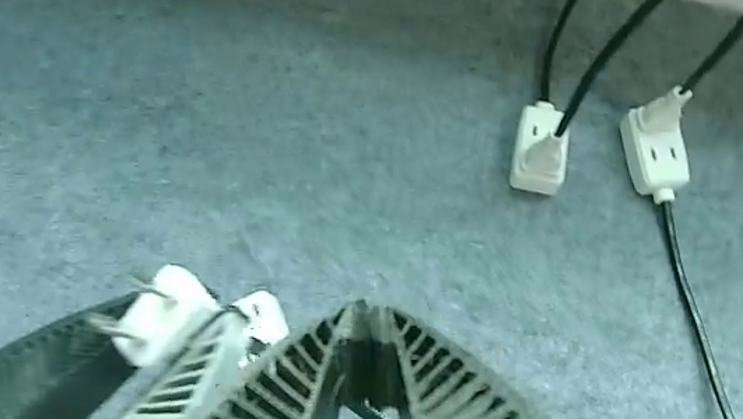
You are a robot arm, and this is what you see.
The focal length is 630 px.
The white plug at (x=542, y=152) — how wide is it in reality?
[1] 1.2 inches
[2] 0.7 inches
1
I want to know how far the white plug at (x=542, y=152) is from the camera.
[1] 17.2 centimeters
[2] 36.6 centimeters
2
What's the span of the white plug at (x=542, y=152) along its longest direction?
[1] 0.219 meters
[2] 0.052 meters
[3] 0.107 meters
2
